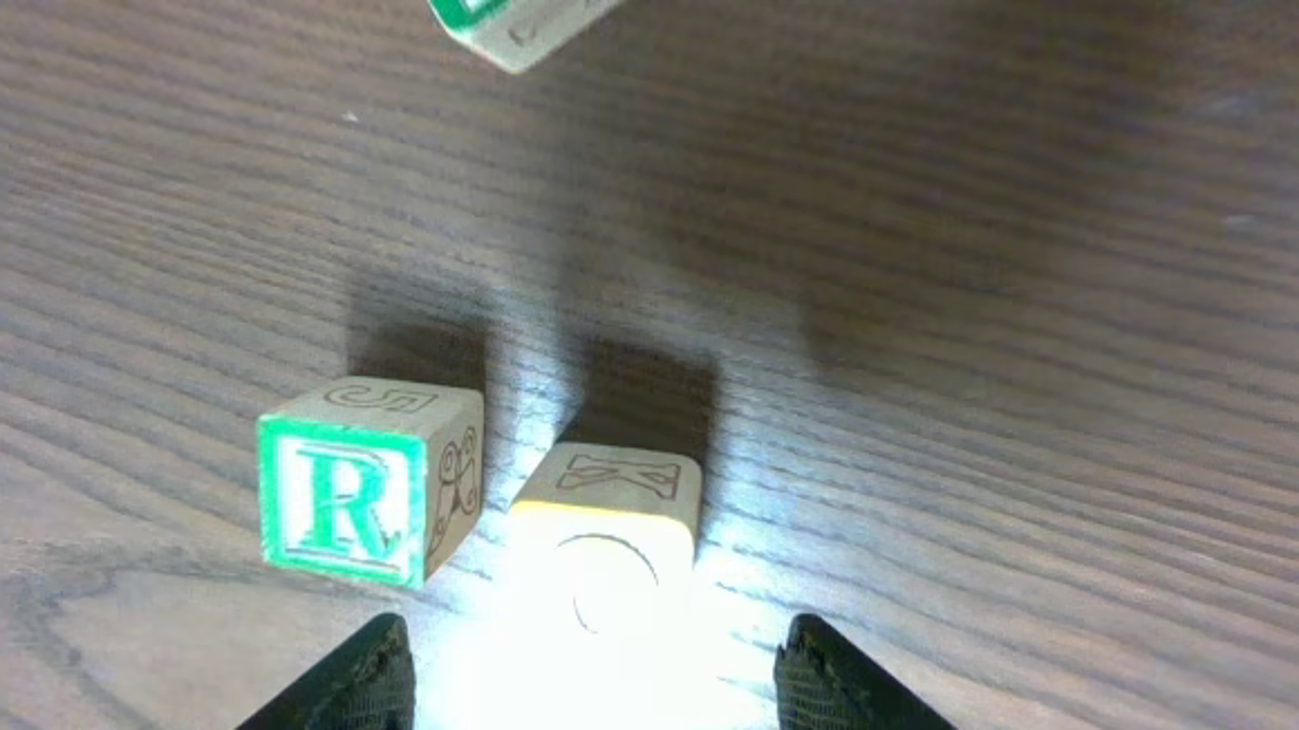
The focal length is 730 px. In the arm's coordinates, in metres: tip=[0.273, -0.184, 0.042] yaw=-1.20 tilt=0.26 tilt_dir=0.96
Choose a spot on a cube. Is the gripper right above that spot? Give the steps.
Cube: pixel (605, 513)
Where the gripper would land: (602, 582)
Error right in the image ≈ 0.000 m
Error up in the image ≈ 0.012 m
Image right, in the arm's axes = (cos(yaw), sin(yaw)) = (cos(-1.20), sin(-1.20)) = (0.362, -0.932)
Image up, in the arm's axes = (-sin(yaw), cos(yaw)) = (0.932, 0.362)
Move = error right × image right + error up × image up = 0.000 × (0.362, -0.932) + 0.012 × (0.932, 0.362) = (0.011, 0.004) m
Goal = tip + move = (0.273, -0.184) + (0.011, 0.004) = (0.284, -0.180) m
Distance to move = √(0.011² + 0.004²) = 0.012 m
Lined up (within 0.02 m)? 0.012 < 0.02, so yes
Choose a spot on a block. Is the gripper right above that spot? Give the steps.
Block: pixel (370, 446)
Where the gripper would land: (602, 582)
Error right in the image ≈ -0.038 m
Error up in the image ≈ 0.020 m
Image right, in the arm's axes = (cos(yaw), sin(yaw)) = (cos(-1.20), sin(-1.20)) = (0.362, -0.932)
Image up, in the arm's axes = (-sin(yaw), cos(yaw)) = (0.932, 0.362)
Move = error right × image right + error up × image up = -0.038 × (0.362, -0.932) + 0.020 × (0.932, 0.362) = (0.005, 0.043) m
Goal = tip + move = (0.273, -0.184) + (0.005, 0.043) = (0.278, -0.141) m
Distance to move = √(0.005² + 0.043²) = 0.043 m
Lined up (within 0.02 m)? 0.043 ≥ 0.02, so no
